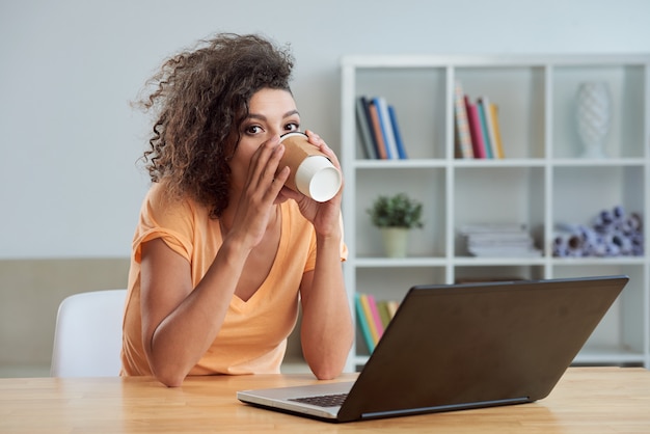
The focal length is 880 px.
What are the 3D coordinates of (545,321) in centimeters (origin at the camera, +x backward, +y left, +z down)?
(-111, -28, 13)

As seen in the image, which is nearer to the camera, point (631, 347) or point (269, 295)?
point (269, 295)

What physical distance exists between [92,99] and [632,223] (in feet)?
7.66

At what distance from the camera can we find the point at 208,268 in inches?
64.0

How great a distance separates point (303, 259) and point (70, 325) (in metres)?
0.50

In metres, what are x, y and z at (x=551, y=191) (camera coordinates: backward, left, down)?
(-3.68, -0.94, -0.11)

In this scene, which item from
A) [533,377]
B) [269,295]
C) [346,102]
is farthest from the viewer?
[346,102]

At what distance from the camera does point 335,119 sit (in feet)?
12.5

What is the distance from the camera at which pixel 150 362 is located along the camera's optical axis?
1.44 metres

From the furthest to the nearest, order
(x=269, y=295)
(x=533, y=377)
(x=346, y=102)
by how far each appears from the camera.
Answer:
(x=346, y=102), (x=269, y=295), (x=533, y=377)

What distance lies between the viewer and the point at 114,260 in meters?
3.64

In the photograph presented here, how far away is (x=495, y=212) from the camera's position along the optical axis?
3838 millimetres

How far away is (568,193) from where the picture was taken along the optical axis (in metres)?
3.85

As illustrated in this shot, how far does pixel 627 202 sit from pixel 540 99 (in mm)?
592

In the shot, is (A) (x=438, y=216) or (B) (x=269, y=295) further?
(A) (x=438, y=216)

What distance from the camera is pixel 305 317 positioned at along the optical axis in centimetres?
164

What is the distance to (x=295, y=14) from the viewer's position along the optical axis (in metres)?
3.77

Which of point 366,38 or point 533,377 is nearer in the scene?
point 533,377

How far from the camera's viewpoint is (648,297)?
3.65 metres

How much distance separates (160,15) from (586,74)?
1.85m

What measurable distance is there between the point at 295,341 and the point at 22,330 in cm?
110

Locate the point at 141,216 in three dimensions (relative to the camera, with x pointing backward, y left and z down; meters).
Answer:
(-1.60, 0.33, 0.00)

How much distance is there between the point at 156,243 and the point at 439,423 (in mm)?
658
